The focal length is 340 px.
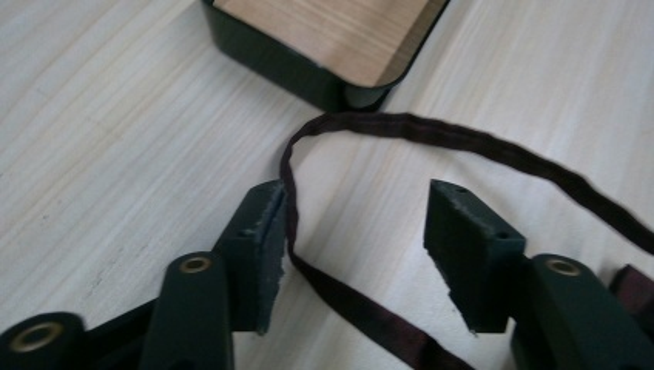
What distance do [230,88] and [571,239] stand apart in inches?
6.88

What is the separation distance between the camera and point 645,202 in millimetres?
167

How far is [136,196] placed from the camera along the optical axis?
136 mm

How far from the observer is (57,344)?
4.8 cm

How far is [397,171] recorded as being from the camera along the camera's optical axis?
6.08 inches

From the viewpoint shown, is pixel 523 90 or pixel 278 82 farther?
pixel 523 90

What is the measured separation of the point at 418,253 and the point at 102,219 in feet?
0.426

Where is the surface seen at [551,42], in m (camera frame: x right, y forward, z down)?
(0.132, 0.194, -0.083)

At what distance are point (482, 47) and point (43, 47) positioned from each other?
0.219 meters

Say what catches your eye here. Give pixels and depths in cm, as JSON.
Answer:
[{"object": "strap", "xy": [370, 127], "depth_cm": 15.3}]

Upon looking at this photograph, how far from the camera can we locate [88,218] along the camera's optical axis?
131 mm

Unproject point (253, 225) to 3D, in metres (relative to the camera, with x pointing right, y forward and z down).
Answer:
(-0.016, 0.076, 0.009)

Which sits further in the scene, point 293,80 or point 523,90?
point 523,90

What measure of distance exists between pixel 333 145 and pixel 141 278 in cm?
9.6

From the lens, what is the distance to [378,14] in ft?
0.557

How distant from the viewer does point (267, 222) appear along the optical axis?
0.264 feet

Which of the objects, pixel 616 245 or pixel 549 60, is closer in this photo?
pixel 616 245

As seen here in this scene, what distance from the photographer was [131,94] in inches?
5.87
